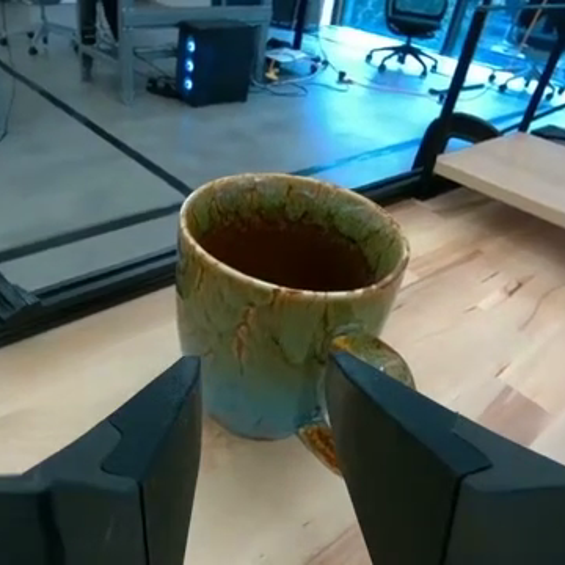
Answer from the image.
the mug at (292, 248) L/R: right
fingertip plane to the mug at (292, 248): 16 cm
